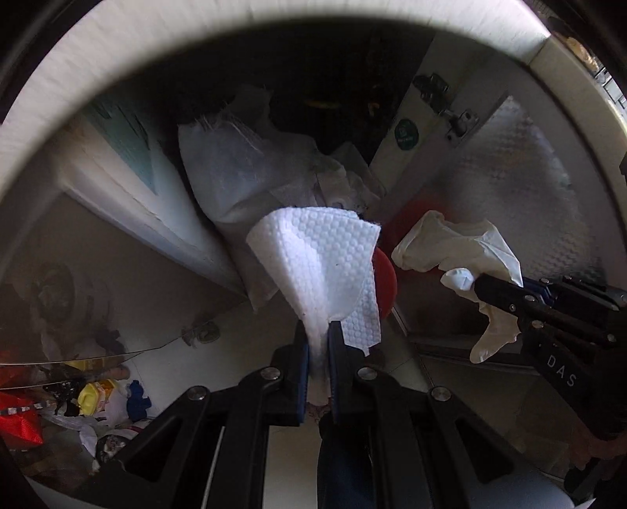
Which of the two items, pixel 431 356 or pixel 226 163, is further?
pixel 431 356

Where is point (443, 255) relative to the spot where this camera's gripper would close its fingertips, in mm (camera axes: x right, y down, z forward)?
(88, -40, 18)

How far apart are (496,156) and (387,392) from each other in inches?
10.72

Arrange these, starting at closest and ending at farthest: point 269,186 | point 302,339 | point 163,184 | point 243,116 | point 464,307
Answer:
1. point 302,339
2. point 163,184
3. point 243,116
4. point 269,186
5. point 464,307

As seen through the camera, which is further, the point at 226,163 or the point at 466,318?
the point at 466,318

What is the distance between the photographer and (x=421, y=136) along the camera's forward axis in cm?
28.1

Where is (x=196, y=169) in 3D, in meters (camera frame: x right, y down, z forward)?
(-0.172, -0.134, 0.296)

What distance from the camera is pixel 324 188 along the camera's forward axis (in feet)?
1.580

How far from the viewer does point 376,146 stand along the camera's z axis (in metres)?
0.412

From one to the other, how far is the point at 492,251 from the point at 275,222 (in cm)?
12.8

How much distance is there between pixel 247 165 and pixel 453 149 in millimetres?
275

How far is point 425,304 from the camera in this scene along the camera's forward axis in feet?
1.707

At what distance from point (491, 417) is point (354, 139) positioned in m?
0.744

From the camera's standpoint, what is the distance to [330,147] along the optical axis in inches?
17.07

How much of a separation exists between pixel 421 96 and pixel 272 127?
213 mm

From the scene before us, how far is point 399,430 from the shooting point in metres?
0.052

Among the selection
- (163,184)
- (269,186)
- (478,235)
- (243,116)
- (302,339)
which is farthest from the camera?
(269,186)

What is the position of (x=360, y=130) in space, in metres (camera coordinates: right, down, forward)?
(0.086, -0.257, 0.409)

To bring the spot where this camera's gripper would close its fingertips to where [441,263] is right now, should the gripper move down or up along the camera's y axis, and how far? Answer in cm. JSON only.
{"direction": "up", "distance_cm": 3.5}

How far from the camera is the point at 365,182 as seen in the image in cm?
46.5

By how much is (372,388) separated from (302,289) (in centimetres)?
5.5

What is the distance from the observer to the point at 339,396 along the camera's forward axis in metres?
0.076

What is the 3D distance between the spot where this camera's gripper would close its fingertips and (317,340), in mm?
22

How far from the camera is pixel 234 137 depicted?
0.878 feet

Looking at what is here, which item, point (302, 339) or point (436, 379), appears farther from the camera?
point (436, 379)

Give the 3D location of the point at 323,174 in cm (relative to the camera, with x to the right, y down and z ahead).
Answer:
(1.4, -17.1, 44.1)

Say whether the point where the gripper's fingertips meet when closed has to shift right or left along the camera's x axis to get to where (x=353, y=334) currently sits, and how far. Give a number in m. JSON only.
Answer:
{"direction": "right", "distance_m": 0.021}
